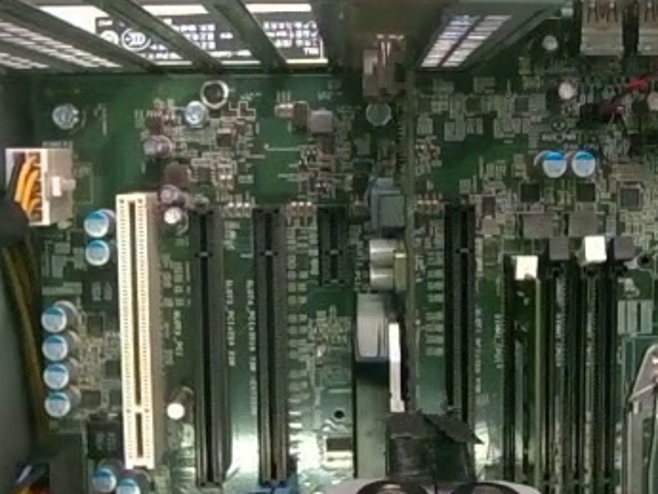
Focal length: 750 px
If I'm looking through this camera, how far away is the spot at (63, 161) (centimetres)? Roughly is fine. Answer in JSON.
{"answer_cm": 24}
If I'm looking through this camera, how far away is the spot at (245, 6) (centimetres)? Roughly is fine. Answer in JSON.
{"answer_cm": 15}
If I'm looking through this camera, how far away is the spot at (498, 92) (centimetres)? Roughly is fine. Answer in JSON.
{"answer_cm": 24}
